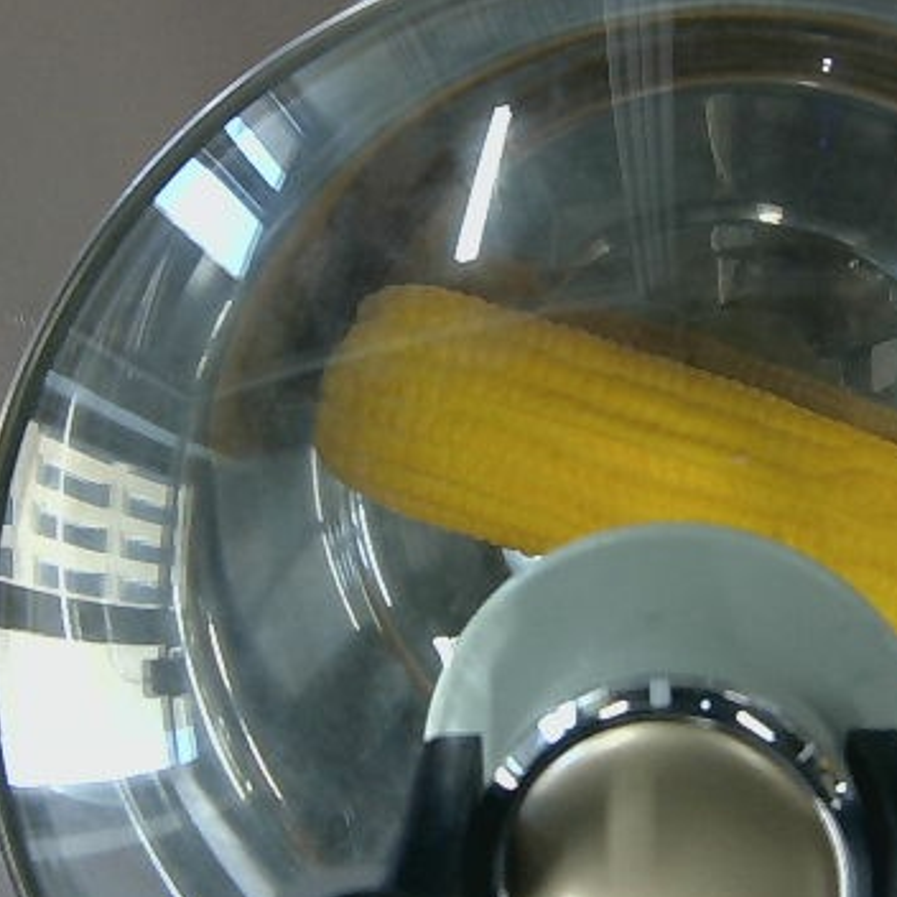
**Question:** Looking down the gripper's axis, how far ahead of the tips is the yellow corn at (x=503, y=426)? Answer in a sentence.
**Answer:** Counting only the direction the gripper points, the yellow corn at (x=503, y=426) is ahead of the jaw tips by 8.5 cm.

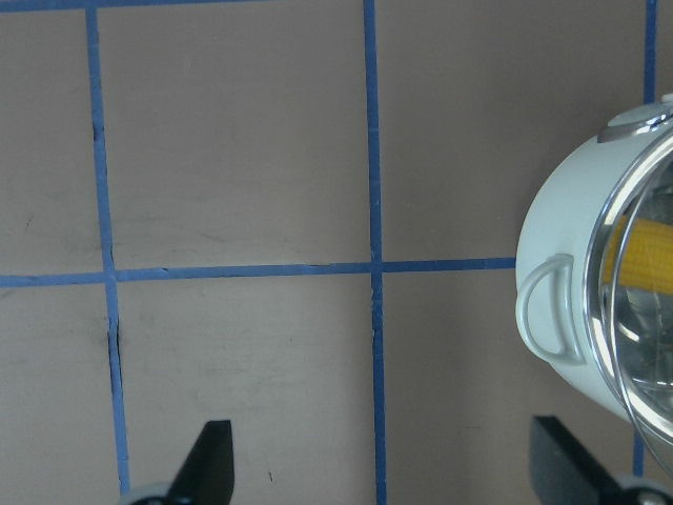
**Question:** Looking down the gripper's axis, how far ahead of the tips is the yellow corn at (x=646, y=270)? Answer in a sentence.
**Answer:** Counting only the direction the gripper points, the yellow corn at (x=646, y=270) is ahead of the jaw tips by 19.0 cm.

